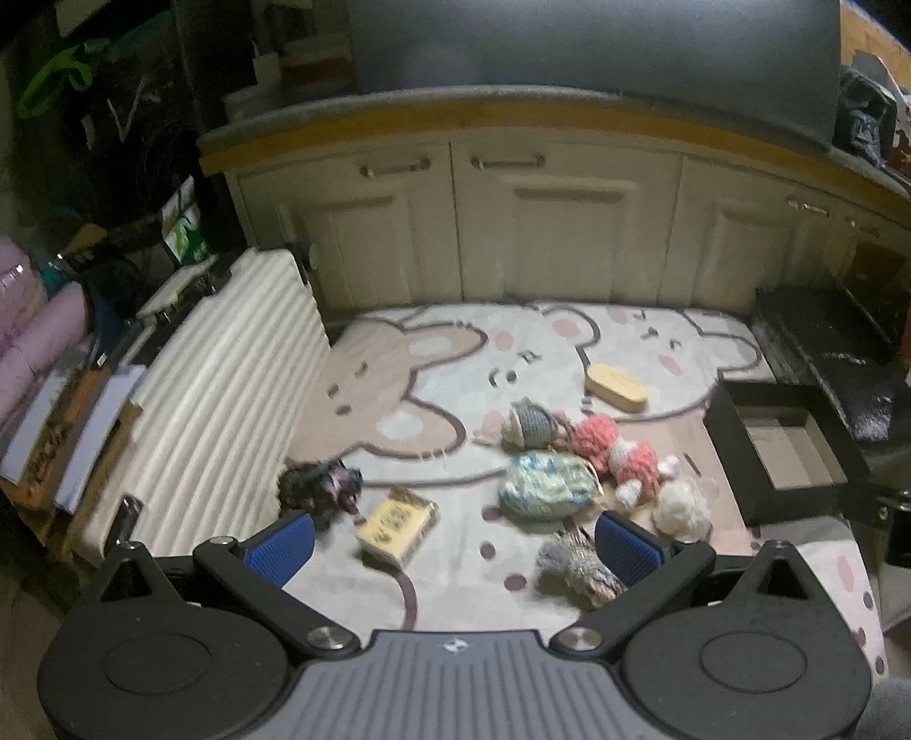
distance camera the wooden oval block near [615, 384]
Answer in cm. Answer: 52.9 centimeters
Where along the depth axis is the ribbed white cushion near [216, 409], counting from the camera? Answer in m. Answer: 0.397 meters
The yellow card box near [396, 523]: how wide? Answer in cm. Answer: 6.0 centimeters
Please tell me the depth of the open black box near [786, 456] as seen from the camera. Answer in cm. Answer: 44.4 centimeters
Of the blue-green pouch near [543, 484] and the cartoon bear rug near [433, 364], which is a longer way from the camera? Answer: The cartoon bear rug
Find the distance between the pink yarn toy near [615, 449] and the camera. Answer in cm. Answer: 43.3 centimeters
